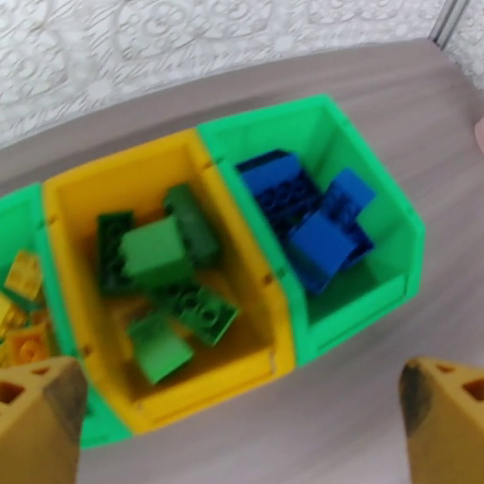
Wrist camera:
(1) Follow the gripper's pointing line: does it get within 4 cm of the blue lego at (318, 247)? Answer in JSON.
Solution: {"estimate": false}
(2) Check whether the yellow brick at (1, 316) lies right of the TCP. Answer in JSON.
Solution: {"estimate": false}
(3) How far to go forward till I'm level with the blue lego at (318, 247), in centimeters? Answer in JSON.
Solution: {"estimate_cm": 14.8}
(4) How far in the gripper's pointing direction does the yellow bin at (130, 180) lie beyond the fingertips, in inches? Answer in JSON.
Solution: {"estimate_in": 7.2}
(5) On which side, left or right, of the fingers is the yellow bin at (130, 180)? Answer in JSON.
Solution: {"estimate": "left"}
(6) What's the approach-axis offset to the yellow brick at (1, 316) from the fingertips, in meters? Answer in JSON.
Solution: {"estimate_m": 0.101}
